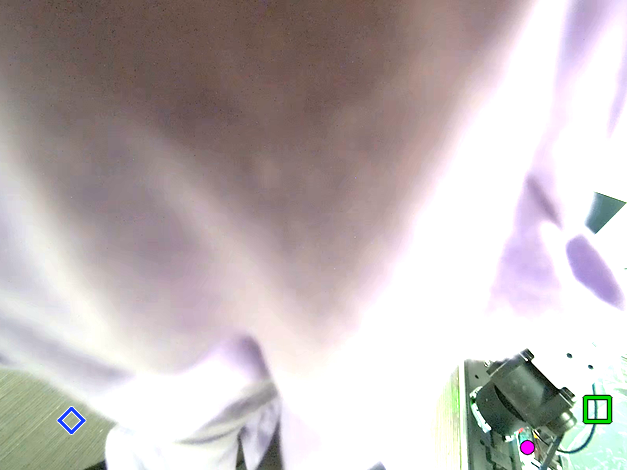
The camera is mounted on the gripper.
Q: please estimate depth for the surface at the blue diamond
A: 32.6 cm
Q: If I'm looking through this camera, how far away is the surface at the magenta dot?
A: 40.4 cm
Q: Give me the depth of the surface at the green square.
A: 48.1 cm
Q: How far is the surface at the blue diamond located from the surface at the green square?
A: 82.9 cm
